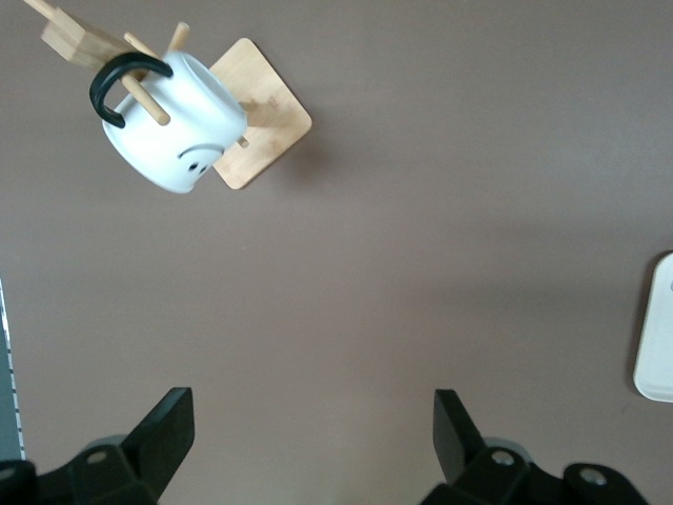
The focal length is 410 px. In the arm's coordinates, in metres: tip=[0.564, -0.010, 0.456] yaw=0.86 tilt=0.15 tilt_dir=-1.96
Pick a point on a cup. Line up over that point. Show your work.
Cup: pixel (174, 153)
Where the gripper would land: (375, 257)
Error right in the picture: about -0.145 m
Error up in the picture: about 0.125 m
Picture right, in the arm's axes = (cos(yaw), sin(yaw)) = (cos(0.86), sin(0.86)) = (0.652, 0.758)
Picture up, in the arm's axes = (-sin(yaw), cos(yaw)) = (-0.758, 0.652)
Move = error right * picture right + error up * picture up = -0.145 * (0.652, 0.758) + 0.125 * (-0.758, 0.652) = (-0.189, -0.028) m
Goal = tip + move = (0.564, -0.010) + (-0.189, -0.028) = (0.375, -0.038) m
Distance to move = sqrt((-0.189)^2 + (-0.028)^2) = 0.191 m
Lined up to begin with (within 0.02 m)? 0.191 >= 0.02, so no
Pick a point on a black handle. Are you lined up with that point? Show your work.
Black handle: pixel (127, 62)
Where the gripper would land: (375, 257)
Error right in the picture: about -0.160 m
Error up in the picture: about 0.187 m
Picture right, in the arm's axes = (cos(yaw), sin(yaw)) = (cos(0.86), sin(0.86)) = (0.652, 0.758)
Picture up, in the arm's axes = (-sin(yaw), cos(yaw)) = (-0.758, 0.652)
Move = error right * picture right + error up * picture up = -0.160 * (0.652, 0.758) + 0.187 * (-0.758, 0.652) = (-0.246, 0.001) m
Goal = tip + move = (0.564, -0.010) + (-0.246, 0.001) = (0.318, -0.009) m
Distance to move = sqrt((-0.246)^2 + 0.001^2) = 0.246 m
Lined up (within 0.02 m)? 0.246 >= 0.02, so no
